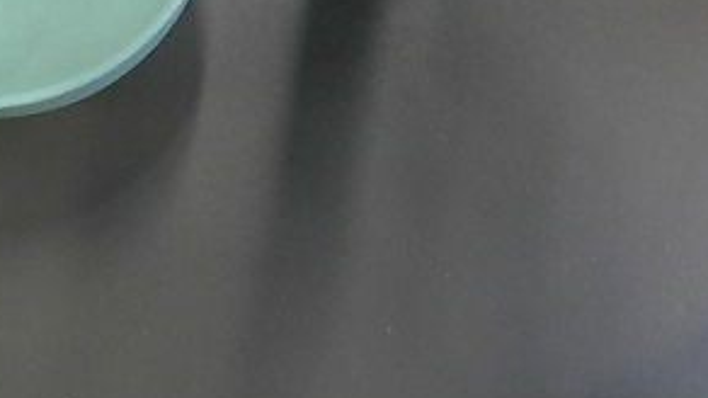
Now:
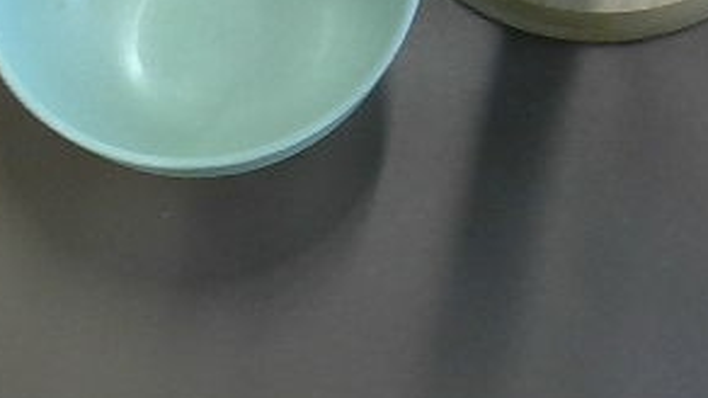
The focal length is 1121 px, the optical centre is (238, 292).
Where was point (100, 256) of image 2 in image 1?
out of view
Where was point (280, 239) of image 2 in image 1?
[99, 176]
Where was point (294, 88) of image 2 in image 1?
[102, 18]
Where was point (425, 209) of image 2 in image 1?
[245, 138]
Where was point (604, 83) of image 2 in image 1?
out of view
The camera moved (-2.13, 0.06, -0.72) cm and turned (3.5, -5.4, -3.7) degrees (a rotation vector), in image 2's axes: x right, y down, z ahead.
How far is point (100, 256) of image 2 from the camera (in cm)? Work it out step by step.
In image 1: out of view, so can't triangulate
Estimated depth ≈ 35.8 cm
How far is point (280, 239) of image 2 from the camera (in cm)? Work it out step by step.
In image 1: (99, 176)
Lens distortion: small
With the camera's turn undone = (99, 176) rotated by (-3.5, 5.4, 3.7) degrees = (211, 240)
Shift in x = 211 - 280 = -69 px
Pixels from centre = 211 - 238 = -27 px
Depth = (focal length * move right - pixels from centre * move ahead) / shift = (1121 * (-2.13) - (-27) * (-0.72)) / (-69) = (-2387.73 - 19.44) / (-69) = -2407.17 / (-69) = 34.9 cm
